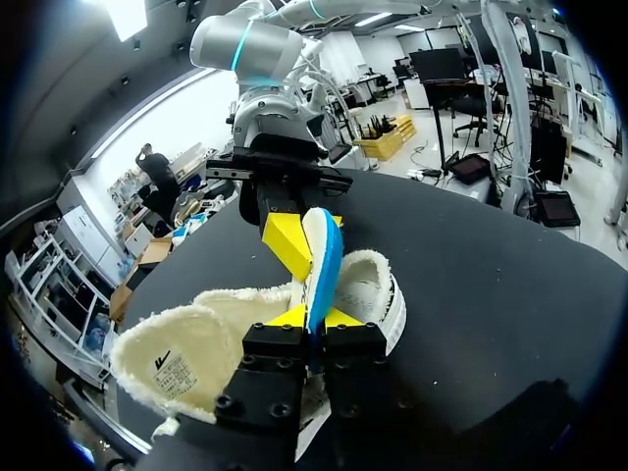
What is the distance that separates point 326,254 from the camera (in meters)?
0.096

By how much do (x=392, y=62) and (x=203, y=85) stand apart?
5672 millimetres

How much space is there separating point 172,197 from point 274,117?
3.251m

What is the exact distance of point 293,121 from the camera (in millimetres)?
213

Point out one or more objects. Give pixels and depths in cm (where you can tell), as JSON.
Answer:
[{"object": "insole", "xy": [322, 257], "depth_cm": 9.7}, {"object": "desk", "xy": [491, 294]}, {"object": "shoe", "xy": [378, 288]}]

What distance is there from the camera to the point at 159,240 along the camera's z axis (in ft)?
3.966

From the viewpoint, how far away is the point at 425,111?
3060 millimetres

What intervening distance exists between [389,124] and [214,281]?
2.337 meters

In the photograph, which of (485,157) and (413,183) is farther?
(485,157)

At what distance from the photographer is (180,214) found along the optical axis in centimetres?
118.6

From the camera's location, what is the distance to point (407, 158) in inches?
75.79

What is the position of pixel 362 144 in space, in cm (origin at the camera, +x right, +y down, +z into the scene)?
(50.8, -93.8, 209.5)

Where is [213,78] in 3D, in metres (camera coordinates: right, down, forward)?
(-2.272, -3.358, 3.257)

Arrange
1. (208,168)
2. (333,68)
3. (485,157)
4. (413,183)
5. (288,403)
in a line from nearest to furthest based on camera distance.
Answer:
(288,403) → (208,168) → (413,183) → (485,157) → (333,68)

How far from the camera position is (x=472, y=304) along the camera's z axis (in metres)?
0.126

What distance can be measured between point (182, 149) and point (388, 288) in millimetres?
4789

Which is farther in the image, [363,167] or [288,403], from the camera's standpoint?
[363,167]

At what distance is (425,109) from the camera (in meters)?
3.136
